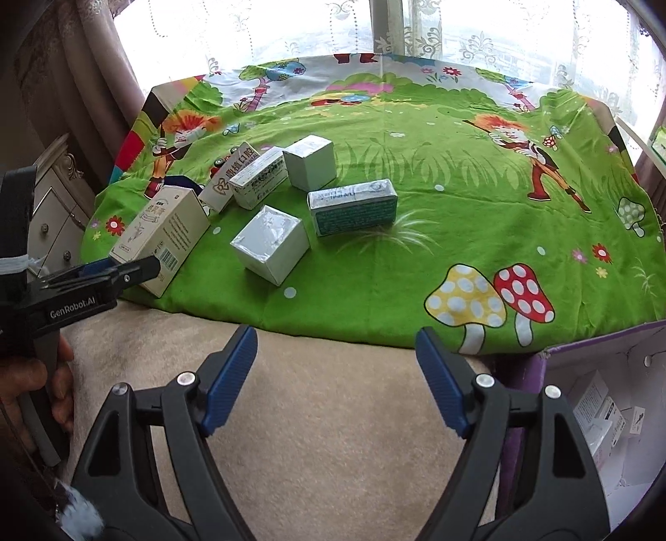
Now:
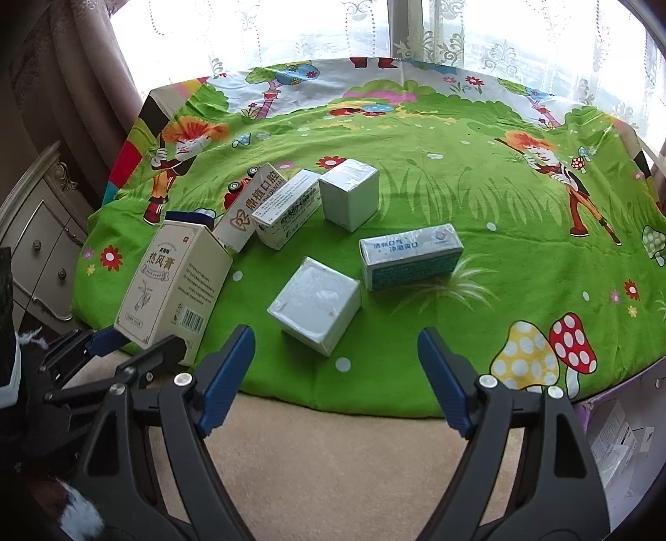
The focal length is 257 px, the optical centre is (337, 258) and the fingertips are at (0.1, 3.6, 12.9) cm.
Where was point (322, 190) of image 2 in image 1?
[286, 160]
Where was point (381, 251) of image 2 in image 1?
[323, 199]
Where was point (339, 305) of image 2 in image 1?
[283, 236]
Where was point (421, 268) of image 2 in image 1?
[359, 214]
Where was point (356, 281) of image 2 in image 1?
[299, 219]
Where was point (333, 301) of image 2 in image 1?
[279, 233]
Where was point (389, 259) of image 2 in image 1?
[328, 204]
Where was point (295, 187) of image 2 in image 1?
[266, 159]
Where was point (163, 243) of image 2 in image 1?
[159, 199]
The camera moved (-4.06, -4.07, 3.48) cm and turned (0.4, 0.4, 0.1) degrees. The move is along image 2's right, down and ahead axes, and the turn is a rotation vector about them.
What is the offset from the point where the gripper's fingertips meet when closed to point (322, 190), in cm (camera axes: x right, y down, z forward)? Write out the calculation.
Same point in image 1: (286, 160)
Lens distortion: too large to triangulate
Depth by eye ≈ 20.6 cm
Right of the camera = (x - centre x) × depth / focal length = (322 - 337) × 20.6 / 257 = -1.2 cm
Down from the camera = (y - centre y) × depth / focal length = (190 - 258) × 20.6 / 257 = -5.5 cm
Offset = (right, down, depth) - fingertips = (-1.2, -5.5, 20.6) - (0.1, 3.6, 12.9) = (-1.3, -9.1, 7.7) cm
Between the fingers? no
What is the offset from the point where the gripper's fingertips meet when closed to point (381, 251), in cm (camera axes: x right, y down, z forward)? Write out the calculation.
Same point in image 1: (323, 199)
Lens distortion: small
Corrected for the turn = (323, 199) rotated by (-0.4, -0.4, -0.1) degrees = (321, 201)
Disparity in x = 321 - 381 = -60 px
Pixels from centre = 321 - 337 = -16 px
Depth = (focal length × move right - pixels from centre × move ahead) / disparity = (257 × (-4.06) - (-16) × 3.48) / (-60) = (-1043.42 - (-55.68)) / (-60) = -987.74 / (-60) = 16.5 cm
Right of the camera = (x - centre x) × depth / focal length = (381 - 337) × 16.5 / 257 = 2.8 cm
Down from the camera = (y - centre y) × depth / focal length = (251 - 258) × 16.5 / 257 = -0.4 cm
Offset = (right, down, depth) - fingertips = (2.8, -0.4, 16.5) - (0.1, 3.6, 12.9) = (2.7, -4.0, 3.6) cm
Between the fingers? no
